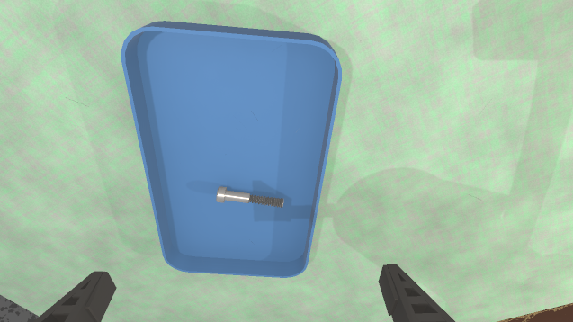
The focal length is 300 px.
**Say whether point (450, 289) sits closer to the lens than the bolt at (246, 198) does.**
no

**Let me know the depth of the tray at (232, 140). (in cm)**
Approximately 22.0 cm.

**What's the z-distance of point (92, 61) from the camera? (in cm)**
The camera is 19.2 cm from point (92, 61).

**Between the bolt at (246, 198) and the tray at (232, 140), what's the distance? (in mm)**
My estimate is 48 mm.

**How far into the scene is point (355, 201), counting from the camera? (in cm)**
That's 25.4 cm.

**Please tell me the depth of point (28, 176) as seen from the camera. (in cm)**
The camera is 24.3 cm from point (28, 176).

